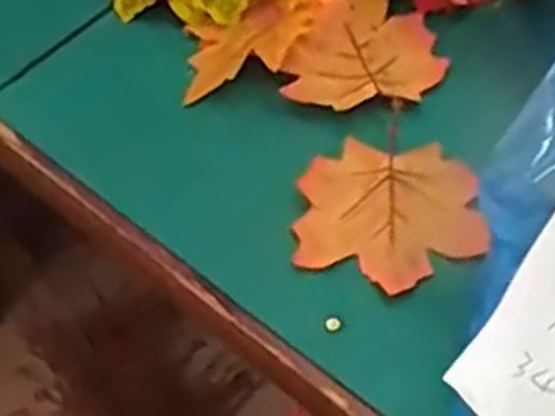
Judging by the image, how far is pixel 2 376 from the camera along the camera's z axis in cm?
130.4

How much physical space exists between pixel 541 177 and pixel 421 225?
9.2 cm

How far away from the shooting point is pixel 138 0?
0.56m

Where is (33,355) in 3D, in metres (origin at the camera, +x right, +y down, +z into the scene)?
(-0.326, 0.198, 1.297)

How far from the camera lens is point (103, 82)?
22.98 inches

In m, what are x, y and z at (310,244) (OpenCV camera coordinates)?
(0.016, 0.017, 0.451)

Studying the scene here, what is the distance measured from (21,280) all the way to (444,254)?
3.260 feet

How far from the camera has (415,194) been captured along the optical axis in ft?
1.52

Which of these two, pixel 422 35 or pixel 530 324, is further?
pixel 422 35

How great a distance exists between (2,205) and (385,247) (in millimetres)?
836

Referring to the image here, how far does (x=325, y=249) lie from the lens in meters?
0.45

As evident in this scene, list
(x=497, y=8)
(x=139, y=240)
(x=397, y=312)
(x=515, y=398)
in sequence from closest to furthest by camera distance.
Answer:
1. (x=515, y=398)
2. (x=397, y=312)
3. (x=139, y=240)
4. (x=497, y=8)

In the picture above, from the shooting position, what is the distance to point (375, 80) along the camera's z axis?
0.50m

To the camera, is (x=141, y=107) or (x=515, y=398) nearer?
(x=515, y=398)

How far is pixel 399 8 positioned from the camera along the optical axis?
53.5cm

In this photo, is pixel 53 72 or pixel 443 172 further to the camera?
pixel 53 72

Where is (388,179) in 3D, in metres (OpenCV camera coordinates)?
(0.055, -0.014, 0.469)

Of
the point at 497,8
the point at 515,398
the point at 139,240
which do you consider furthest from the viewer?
the point at 497,8

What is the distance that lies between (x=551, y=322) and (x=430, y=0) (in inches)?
9.41

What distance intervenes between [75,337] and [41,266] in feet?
0.36

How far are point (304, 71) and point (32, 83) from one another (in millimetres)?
168

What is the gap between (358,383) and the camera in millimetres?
432

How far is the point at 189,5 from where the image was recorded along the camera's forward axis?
1.784 feet
